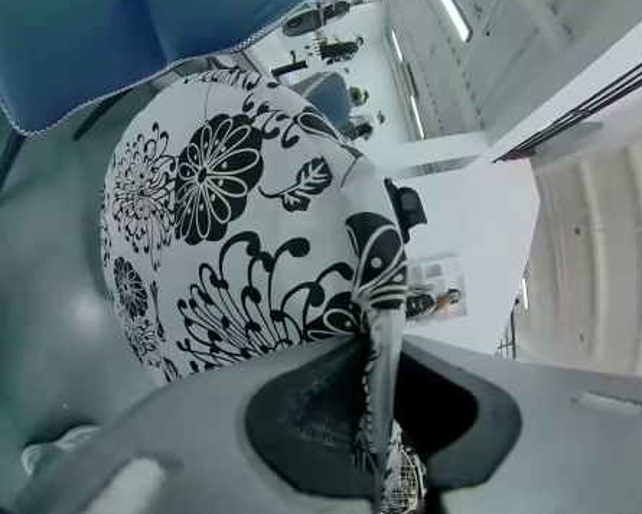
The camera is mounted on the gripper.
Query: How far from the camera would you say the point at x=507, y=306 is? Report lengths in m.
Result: 2.79 m
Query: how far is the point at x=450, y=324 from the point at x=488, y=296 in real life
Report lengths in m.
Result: 0.76 m
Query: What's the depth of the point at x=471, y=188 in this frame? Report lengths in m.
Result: 2.71 m
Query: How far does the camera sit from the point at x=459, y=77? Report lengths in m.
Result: 2.21 m
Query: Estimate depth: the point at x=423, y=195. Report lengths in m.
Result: 2.91 m
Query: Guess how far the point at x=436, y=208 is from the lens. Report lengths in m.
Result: 2.87 m
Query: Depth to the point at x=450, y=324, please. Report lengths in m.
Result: 2.97 m
